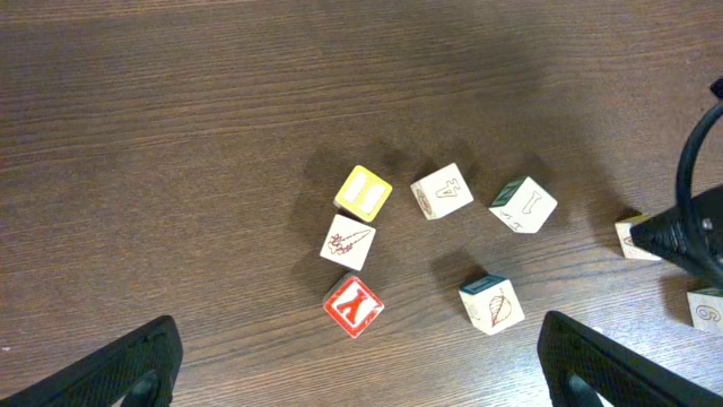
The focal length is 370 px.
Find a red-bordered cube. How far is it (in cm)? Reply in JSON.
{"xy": [353, 304], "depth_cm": 24.4}
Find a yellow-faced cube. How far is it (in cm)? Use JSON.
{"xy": [365, 191], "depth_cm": 25.2}
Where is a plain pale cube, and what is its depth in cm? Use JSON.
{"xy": [523, 205], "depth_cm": 26.5}
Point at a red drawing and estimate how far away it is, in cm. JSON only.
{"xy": [337, 243], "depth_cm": 24.7}
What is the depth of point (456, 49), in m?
0.304
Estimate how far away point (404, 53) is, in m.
0.299
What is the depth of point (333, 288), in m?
0.263
